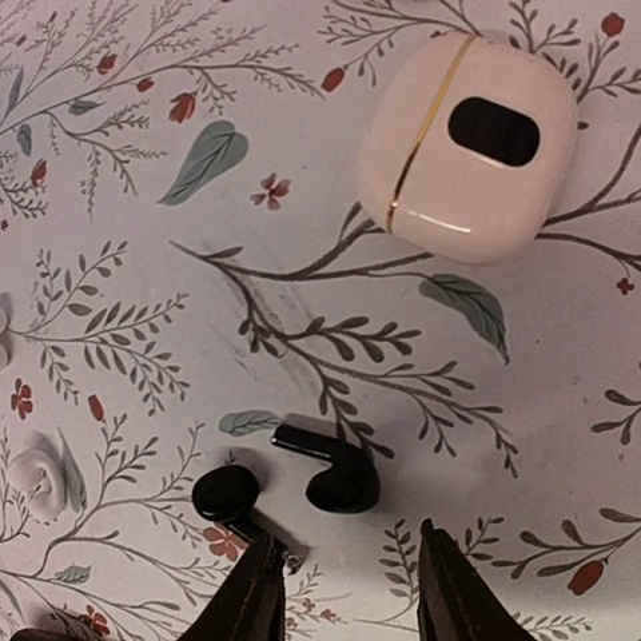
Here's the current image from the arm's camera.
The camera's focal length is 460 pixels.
Judging by the camera view, is the charging case located at (468, 150) within 1 in of the gripper's fingertips, straight-line? Return a boolean.
False

To get to the small black earbud located at (346, 488) in this view, which way must the charging case located at (468, 150) slide, left or right?
Left

Is the gripper's fingertip position short of the small black earbud located at (346, 488) after moving 1.2 in forward? Return a boolean.
False

